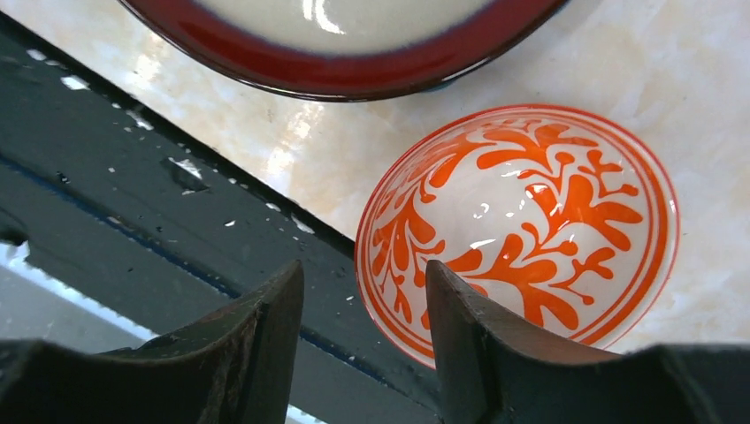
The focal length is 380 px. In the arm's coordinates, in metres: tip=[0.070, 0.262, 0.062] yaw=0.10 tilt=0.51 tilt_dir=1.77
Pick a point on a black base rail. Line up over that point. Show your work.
Black base rail: at (133, 177)
Where the gripper would land: (366, 258)
Gap right in the picture ≈ -0.123 m
Gap up in the picture ≈ 0.020 m
Picture right, in the arm's axes = (cos(yaw), sin(yaw)) = (cos(0.10), sin(0.10)) = (0.995, 0.100)
Picture up, in the arm's axes = (-sin(yaw), cos(yaw)) = (-0.100, 0.995)
Move = gap right · picture right + gap up · picture up = -0.123 · (0.995, 0.100) + 0.020 · (-0.100, 0.995) = (-0.124, 0.008) m
Target = tip + move = (0.070, 0.262) + (-0.124, 0.008) = (-0.054, 0.270) m
Distance to move = √((-0.124)² + 0.008²) = 0.124 m
Lined up before the move (within 0.02 m)? 0.124 ≥ 0.02, so no
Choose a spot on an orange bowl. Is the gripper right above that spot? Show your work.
Orange bowl: at (531, 222)
Where the gripper would land: (366, 258)
Gap right in the picture ≈ 0.070 m
Gap up in the picture ≈ 0.011 m
Picture right, in the arm's axes = (cos(yaw), sin(yaw)) = (cos(0.10), sin(0.10)) = (0.995, 0.100)
Picture up, in the arm's axes = (-sin(yaw), cos(yaw)) = (-0.100, 0.995)
Move = gap right · picture right + gap up · picture up = 0.070 · (0.995, 0.100) + 0.011 · (-0.100, 0.995) = (0.069, 0.018) m
Target = tip + move = (0.070, 0.262) + (0.069, 0.018) = (0.139, 0.280) m
Distance to move = √(0.069² + 0.018²) = 0.071 m
Lined up (within 0.02 m)? 0.071 ≥ 0.02, so no
